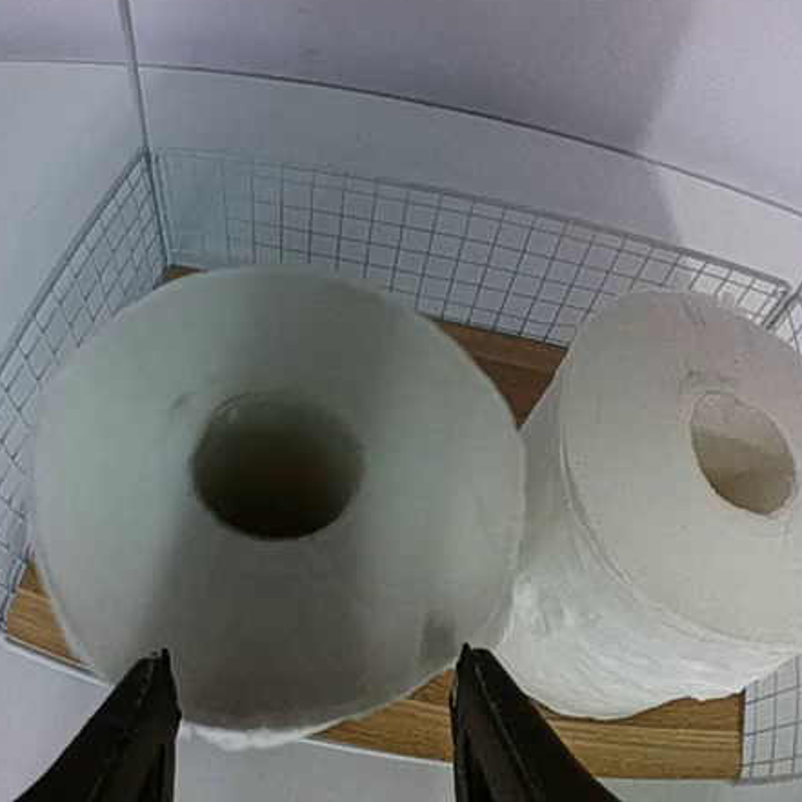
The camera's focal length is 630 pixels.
> Which side of the fingers is the white roll at <704, 537> on, and how far over? (Unit: centimetres) Roughly is fine. Format: JSON Count left as positive.
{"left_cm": -9}
> Ignoring left-right and up-down, how far ahead of the fingers along the approach axis is the white roll at <704, 537>? (Unit: centimetres) Roughly is fine. Format: JSON
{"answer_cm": 3}
